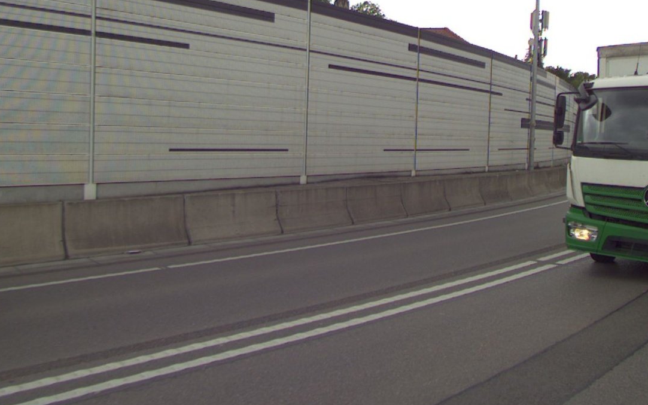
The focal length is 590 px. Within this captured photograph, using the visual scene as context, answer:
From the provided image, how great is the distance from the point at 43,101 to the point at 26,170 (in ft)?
3.72

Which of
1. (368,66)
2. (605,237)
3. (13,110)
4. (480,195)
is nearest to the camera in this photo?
(605,237)

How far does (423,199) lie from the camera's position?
1516 cm

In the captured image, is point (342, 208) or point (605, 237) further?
point (342, 208)

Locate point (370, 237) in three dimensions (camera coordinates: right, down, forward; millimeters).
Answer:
(854, 609, 10917)

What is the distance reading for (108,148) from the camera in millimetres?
10680

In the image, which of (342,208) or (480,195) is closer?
(342,208)

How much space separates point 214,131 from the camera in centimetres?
1213

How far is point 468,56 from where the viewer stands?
19.1 metres

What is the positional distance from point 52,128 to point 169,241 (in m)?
2.74

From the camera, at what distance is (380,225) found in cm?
1289

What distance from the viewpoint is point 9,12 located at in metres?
9.39

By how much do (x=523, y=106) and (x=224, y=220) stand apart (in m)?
16.6

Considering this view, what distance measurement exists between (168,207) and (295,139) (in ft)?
14.0

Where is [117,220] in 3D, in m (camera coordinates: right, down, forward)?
(-3.27, 0.27, 9.51)

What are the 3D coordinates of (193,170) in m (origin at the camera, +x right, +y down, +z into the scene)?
(-2.62, -0.62, 11.91)

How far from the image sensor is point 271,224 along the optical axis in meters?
11.4

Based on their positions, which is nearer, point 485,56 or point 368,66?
point 368,66

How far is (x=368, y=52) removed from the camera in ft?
49.8

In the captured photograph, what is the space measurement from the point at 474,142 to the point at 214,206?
1177cm

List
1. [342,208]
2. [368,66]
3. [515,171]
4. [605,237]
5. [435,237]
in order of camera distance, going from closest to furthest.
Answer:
[605,237]
[435,237]
[342,208]
[368,66]
[515,171]

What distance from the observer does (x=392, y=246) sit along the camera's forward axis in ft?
32.6

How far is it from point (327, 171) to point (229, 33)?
409 cm
